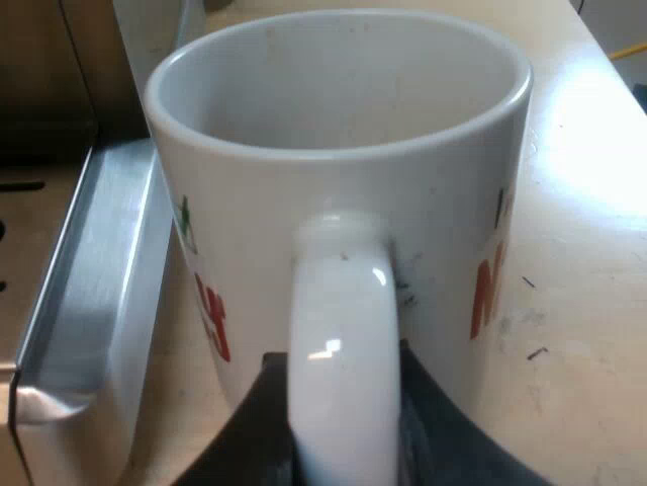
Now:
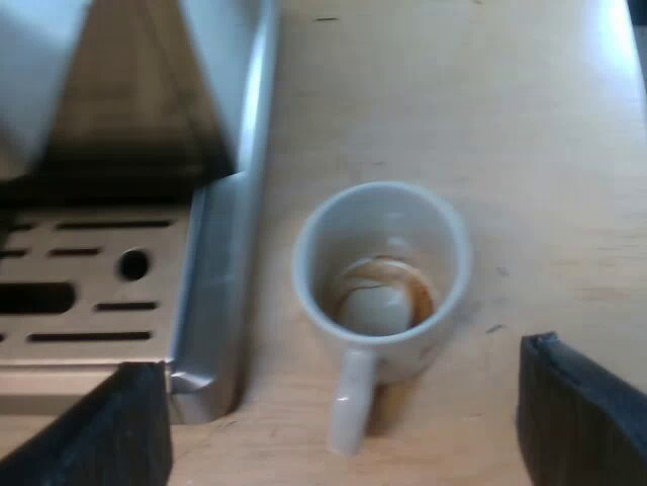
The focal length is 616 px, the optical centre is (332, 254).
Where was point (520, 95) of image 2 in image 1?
hidden
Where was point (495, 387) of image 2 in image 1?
[556, 435]
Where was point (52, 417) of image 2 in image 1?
out of view
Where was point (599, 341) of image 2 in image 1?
out of view
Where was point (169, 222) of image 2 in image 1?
[42, 184]
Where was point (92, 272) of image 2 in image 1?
out of view
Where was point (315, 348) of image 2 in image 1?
hidden
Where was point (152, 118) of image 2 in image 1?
[29, 13]
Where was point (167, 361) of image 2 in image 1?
[4, 370]
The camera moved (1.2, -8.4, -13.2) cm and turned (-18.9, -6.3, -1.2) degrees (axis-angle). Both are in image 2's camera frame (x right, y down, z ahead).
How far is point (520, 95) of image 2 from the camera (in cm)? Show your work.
In image 1: hidden, so can't triangulate
Estimated depth ≈ 43.9 cm
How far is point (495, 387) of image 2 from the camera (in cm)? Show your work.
In image 1: (556, 435)
Lens distortion: small
Corrected for the turn = (556, 435) rotated by (18.9, 6.3, 1.2) degrees = (623, 235)
Disparity in y = 235 - 387 = -152 px
Pixels from centre = 235 - 254 = -19 px
Depth = (focal length · move down - pixels from centre · move ahead) / disparity = (616 · (-8.4) - (-19) · (-13.2)) / (-152) = (-5174.4 - 250.8) / (-152) = -5425.2 / (-152) = 35.7 cm
